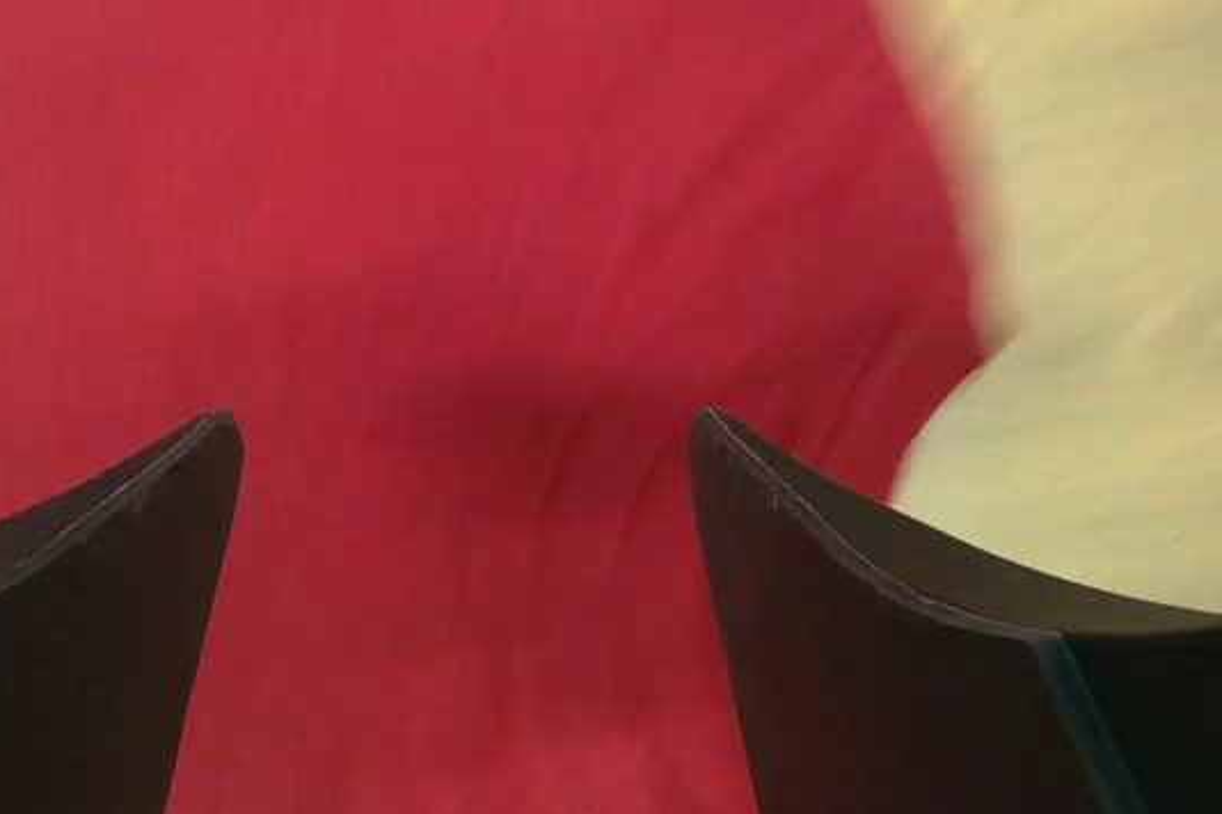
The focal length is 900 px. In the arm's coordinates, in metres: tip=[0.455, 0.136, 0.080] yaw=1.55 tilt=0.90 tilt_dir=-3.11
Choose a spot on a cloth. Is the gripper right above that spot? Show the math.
Cloth: at (445, 220)
Going straight down, the gripper lands at: (487, 405)
Error right in the picture: about -0.010 m
Error up in the picture: about 0.044 m
Picture right, in the arm's axes = (cos(yaw), sin(yaw)) = (cos(1.55), sin(1.55)) = (0.021, 1.000)
Picture up, in the arm's axes = (-sin(yaw), cos(yaw)) = (-1.000, 0.021)
Move = error right * picture right + error up * picture up = -0.010 * (0.021, 1.000) + 0.044 * (-1.000, 0.021) = (-0.044, -0.009) m
Goal = tip + move = (0.455, 0.136) + (-0.044, -0.009) = (0.411, 0.127) m
Distance to move = sqrt((-0.044)^2 + (-0.009)^2) = 0.045 m
Lined up (within 0.02 m)? 0.045 >= 0.02, so no
